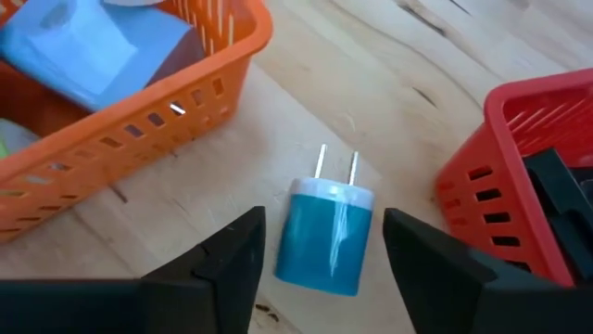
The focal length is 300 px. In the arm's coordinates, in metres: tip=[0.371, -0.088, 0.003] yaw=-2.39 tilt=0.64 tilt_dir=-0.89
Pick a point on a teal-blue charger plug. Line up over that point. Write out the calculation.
Teal-blue charger plug: pixel (326, 240)
Where the gripper would land: (325, 220)
Error right in the image ≈ 0.000 m
Error up in the image ≈ -0.007 m
Image right, in the arm's axes = (cos(yaw), sin(yaw)) = (cos(-2.39), sin(-2.39)) = (-0.731, -0.683)
Image up, in the arm's axes = (-sin(yaw), cos(yaw)) = (0.683, -0.731)
Move = error right × image right + error up × image up = 0.000 × (-0.731, -0.683) + (-0.007) × (0.683, -0.731) = (-0.005, 0.005) m
Target = tip + move = (0.371, -0.088) + (-0.005, 0.005) = (0.366, -0.083) m
Length of the move = √((-0.005)² + 0.005²) = 0.007 m
Lined up before the move (within 0.02 m)? 0.007 < 0.02, so yes
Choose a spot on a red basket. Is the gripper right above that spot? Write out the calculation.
Red basket: pixel (519, 167)
Where the gripper would land: (325, 220)
Error right in the image ≈ 0.045 m
Error up in the image ≈ 0.010 m
Image right, in the arm's axes = (cos(yaw), sin(yaw)) = (cos(-2.39), sin(-2.39)) = (-0.731, -0.683)
Image up, in the arm's axes = (-sin(yaw), cos(yaw)) = (0.683, -0.731)
Move = error right × image right + error up × image up = 0.045 × (-0.731, -0.683) + 0.010 × (0.683, -0.731) = (-0.026, -0.038) m
Target = tip + move = (0.371, -0.088) + (-0.026, -0.038) = (0.345, -0.126) m
Length of the move = √((-0.026)² + (-0.038)²) = 0.046 m
Lined up (within 0.02 m)? 0.046 ≥ 0.02, so no
